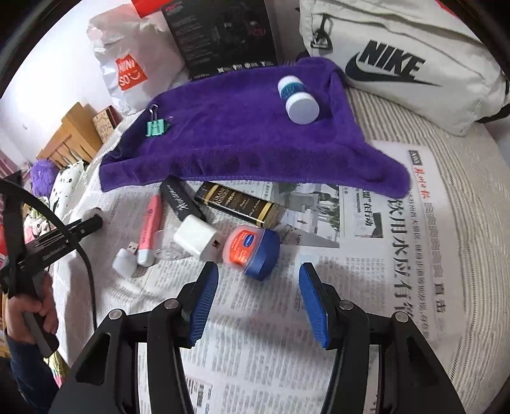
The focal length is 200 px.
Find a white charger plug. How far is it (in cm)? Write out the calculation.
Location: (198, 239)
Endpoints: (192, 255), (211, 225)
Apparent size = √((211 − 192)² + (255 − 225)²) = 36 px
Actual size ≈ 2.5 cm
Distance from the camera = focal length × actual size ÷ apparent size = 200 × 2.5 ÷ 36 = 13.9 cm
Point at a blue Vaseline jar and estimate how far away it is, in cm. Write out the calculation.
Location: (255, 250)
Endpoints: (228, 237), (276, 261)
Apparent size = √((276 − 228)² + (261 − 237)²) = 54 px
Actual size ≈ 3.8 cm
Distance from the camera = focal length × actual size ÷ apparent size = 200 × 3.8 ÷ 54 = 14.1 cm
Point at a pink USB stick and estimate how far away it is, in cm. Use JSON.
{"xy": [150, 228], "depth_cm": 17.1}
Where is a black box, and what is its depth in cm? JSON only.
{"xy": [183, 202], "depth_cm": 17.6}
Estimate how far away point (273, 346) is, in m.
0.108
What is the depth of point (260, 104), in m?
0.243
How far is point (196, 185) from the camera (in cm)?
19.7
